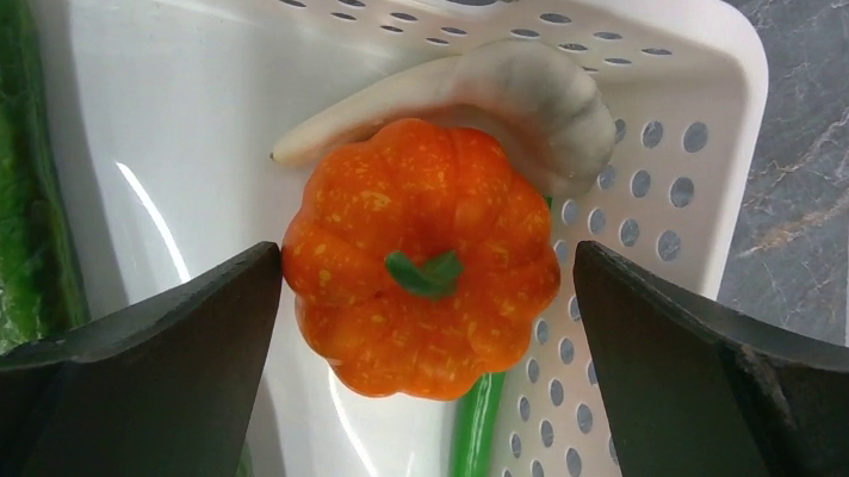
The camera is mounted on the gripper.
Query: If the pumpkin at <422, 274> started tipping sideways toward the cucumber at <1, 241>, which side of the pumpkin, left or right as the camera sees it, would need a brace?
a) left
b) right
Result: a
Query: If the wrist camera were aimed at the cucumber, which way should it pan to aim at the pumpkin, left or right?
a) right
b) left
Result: a
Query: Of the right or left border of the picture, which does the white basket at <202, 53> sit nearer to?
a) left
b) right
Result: a
